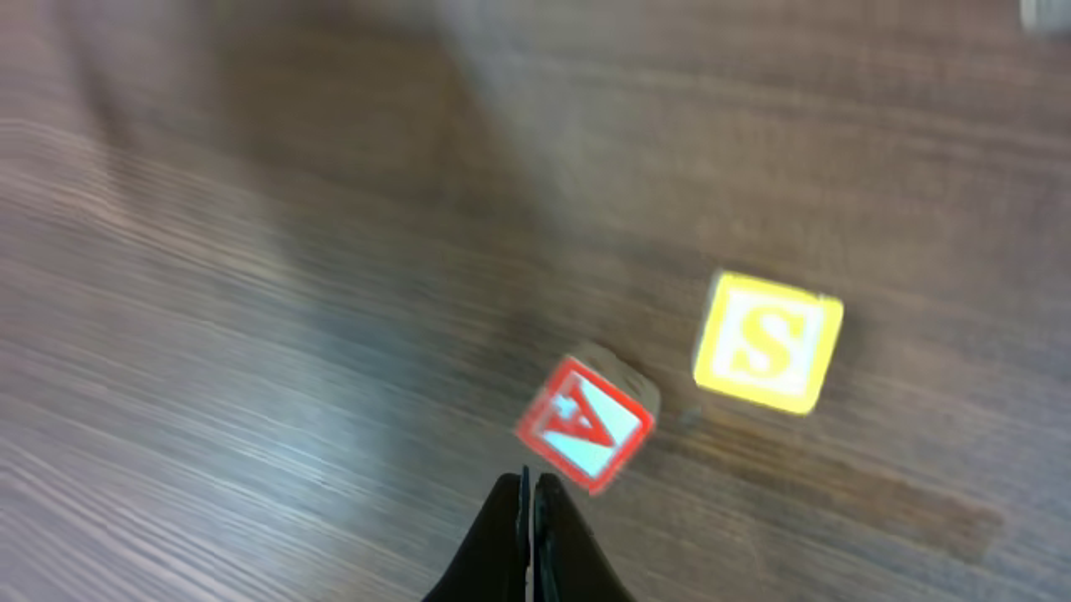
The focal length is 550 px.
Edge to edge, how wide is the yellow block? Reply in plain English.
About 30 millimetres across.
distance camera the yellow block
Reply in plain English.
Estimated at 134 millimetres.
